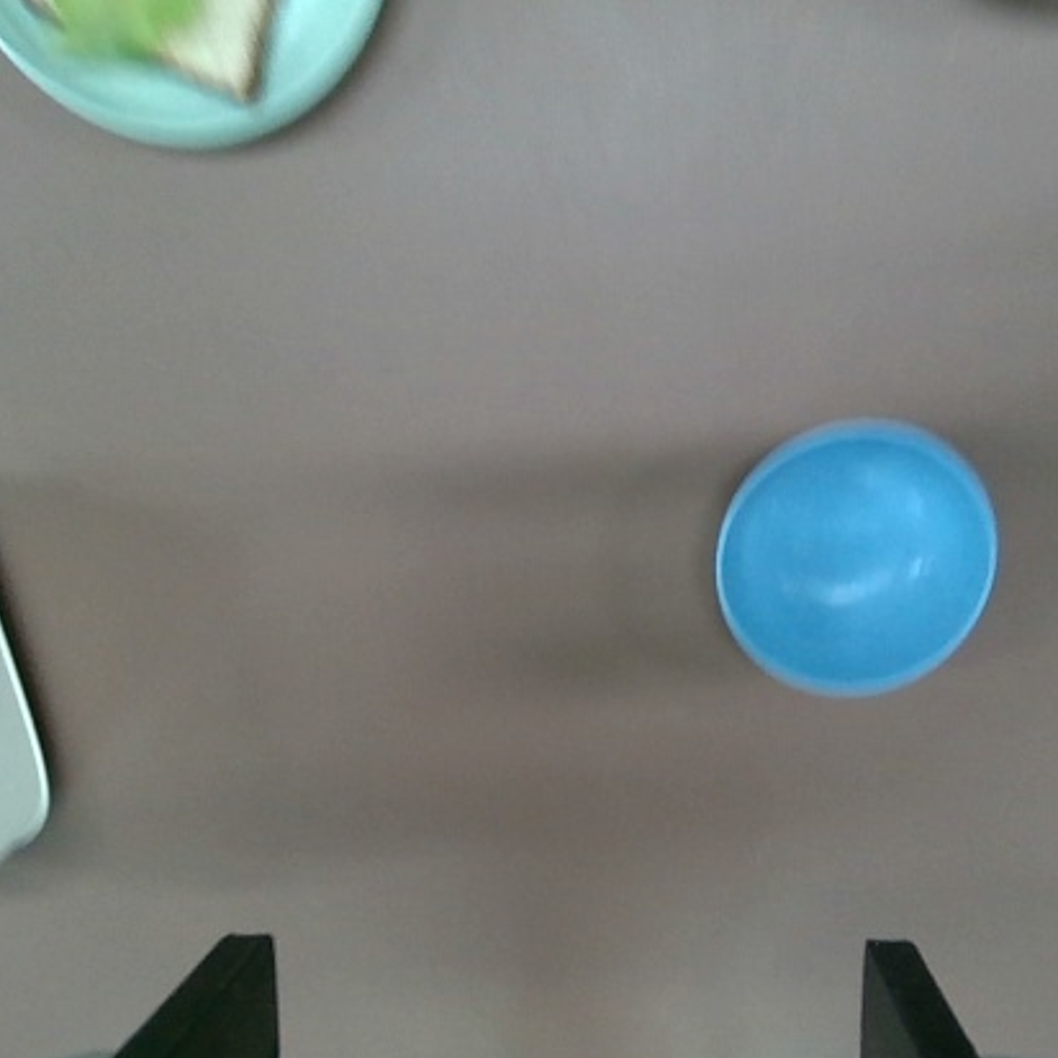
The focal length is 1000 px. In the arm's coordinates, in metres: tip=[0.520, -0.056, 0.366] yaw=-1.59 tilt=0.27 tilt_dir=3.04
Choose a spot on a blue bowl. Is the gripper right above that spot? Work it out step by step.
Blue bowl: at (858, 558)
Spot straight below the gripper: (631, 455)
Error right in the picture ≈ 0.118 m
Error up in the picture ≈ -0.055 m
Picture right, in the arm's axes = (cos(yaw), sin(yaw)) = (cos(-1.59), sin(-1.59)) = (-0.019, -1.000)
Picture up, in the arm's axes = (-sin(yaw), cos(yaw)) = (1.000, -0.019)
Move = error right * picture right + error up * picture up = 0.118 * (-0.019, -1.000) + (-0.055) * (1.000, -0.019) = (-0.057, -0.117) m
New position = tip + move = (0.520, -0.056) + (-0.057, -0.117) = (0.463, -0.173) m
Length of the move = sqrt((-0.057)^2 + (-0.117)^2) = 0.130 m
Lined up (within 0.02 m)? 0.130 >= 0.02, so no
